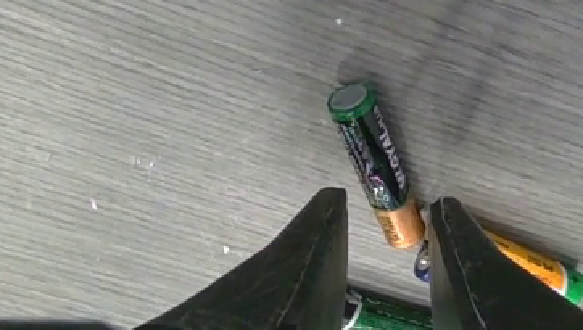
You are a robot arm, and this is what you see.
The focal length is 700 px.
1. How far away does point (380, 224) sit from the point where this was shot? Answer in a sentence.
Relative to the camera, point (380, 224) sits at a depth of 162 millimetres.
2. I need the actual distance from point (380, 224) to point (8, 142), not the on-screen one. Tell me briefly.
Straight-line distance, point (380, 224) to point (8, 142): 89 millimetres.
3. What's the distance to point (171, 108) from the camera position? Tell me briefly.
The distance between the lens and point (171, 108) is 158 millimetres.
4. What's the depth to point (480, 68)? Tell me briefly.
Point (480, 68) is at a depth of 136 millimetres.
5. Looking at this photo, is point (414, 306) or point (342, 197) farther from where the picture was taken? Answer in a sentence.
Of the pair point (414, 306) and point (342, 197), the one farther out is point (414, 306).
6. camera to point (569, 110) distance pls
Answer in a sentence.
From where the picture was taken, point (569, 110) is about 139 millimetres away.
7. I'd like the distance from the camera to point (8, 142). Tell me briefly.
By my estimate, point (8, 142) is 175 millimetres from the camera.
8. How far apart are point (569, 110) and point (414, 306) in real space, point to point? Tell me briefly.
Point (569, 110) and point (414, 306) are 78 millimetres apart.
